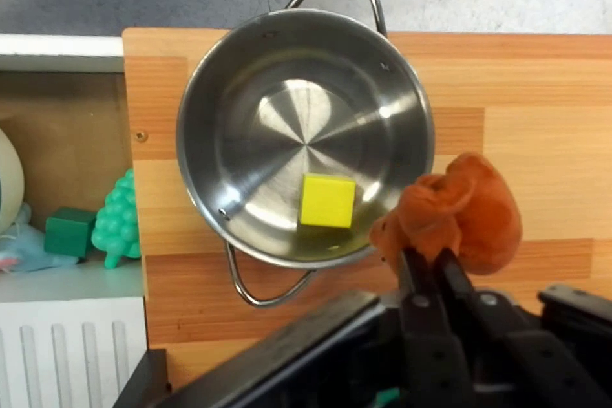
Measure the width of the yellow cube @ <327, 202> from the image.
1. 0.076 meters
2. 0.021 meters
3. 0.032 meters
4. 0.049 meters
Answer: 3. 0.032 meters
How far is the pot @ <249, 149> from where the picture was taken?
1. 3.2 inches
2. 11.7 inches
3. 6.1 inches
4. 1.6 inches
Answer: 2. 11.7 inches
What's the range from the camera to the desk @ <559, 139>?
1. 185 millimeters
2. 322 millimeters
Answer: 2. 322 millimeters
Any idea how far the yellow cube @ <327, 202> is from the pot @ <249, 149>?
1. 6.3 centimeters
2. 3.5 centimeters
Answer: 1. 6.3 centimeters
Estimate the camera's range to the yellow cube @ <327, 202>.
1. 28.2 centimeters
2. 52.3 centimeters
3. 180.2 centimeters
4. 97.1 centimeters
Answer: 1. 28.2 centimeters
